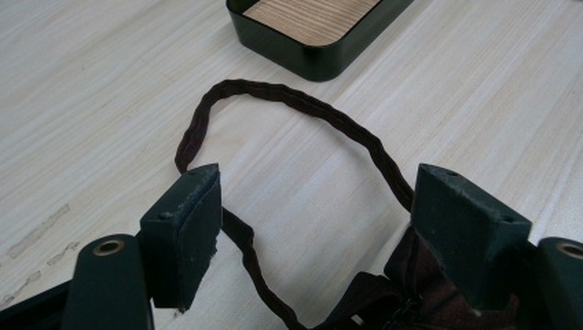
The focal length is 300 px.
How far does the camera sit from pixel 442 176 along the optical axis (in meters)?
0.087

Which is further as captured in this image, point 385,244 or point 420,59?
point 420,59

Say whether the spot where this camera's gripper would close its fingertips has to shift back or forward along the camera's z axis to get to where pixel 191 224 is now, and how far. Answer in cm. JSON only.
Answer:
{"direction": "back", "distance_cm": 3.9}

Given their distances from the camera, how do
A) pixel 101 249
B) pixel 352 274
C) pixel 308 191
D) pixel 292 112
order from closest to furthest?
pixel 101 249
pixel 352 274
pixel 308 191
pixel 292 112

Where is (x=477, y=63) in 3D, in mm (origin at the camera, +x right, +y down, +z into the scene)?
(126, -69, 201)

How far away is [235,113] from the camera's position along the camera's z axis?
20.1 centimetres

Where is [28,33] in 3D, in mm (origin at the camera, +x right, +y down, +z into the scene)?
(-241, -120, 271)

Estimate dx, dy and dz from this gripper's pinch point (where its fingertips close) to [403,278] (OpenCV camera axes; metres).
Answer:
(0.034, 0.037, 0.003)

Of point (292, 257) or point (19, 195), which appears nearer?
point (292, 257)

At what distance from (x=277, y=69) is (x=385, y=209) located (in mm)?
125

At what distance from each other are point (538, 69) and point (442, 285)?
16.3cm

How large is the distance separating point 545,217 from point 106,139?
0.862 feet

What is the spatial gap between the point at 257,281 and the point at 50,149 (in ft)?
0.570

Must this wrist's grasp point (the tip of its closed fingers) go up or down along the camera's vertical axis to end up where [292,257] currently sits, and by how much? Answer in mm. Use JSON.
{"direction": "down", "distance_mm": 40}

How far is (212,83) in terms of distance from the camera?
0.217m

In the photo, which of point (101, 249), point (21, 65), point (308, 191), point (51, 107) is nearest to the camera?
point (101, 249)

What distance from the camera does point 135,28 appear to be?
0.259 m

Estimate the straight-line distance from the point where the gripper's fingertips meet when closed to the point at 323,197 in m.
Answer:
0.054

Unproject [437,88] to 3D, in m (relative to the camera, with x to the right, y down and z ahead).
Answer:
(0.095, -0.050, 0.194)

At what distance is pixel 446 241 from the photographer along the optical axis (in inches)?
3.25

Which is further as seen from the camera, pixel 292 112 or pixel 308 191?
pixel 292 112

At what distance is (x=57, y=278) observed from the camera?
0.523 ft

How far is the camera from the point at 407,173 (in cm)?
16.8

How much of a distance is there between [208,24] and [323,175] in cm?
17.2

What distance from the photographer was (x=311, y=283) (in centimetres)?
14.5

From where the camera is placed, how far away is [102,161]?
19.4cm

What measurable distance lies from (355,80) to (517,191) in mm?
115
